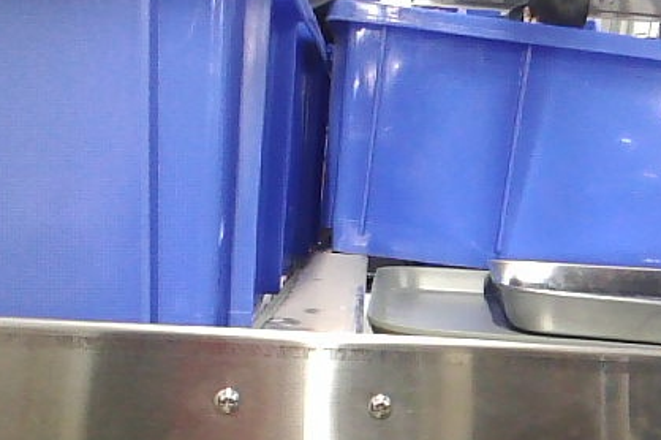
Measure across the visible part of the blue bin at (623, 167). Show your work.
Physical size ≈ 15.3 cm
Opposite edges: (613, 264), (638, 40)
Size in pixels = √((638 - 613)² + (264 - 40)²) = 225 px
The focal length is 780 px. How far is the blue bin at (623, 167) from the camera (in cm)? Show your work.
Depth = focal length · physical size / size in pixels = 780 · 15.3 / 225 = 53.0 cm
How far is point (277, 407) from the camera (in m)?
0.299
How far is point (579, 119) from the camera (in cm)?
54.5
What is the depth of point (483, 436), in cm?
30.1
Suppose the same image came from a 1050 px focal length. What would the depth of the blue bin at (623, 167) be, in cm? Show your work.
Depth = focal length · physical size / size in pixels = 1050 · 15.3 / 225 = 71.4 cm
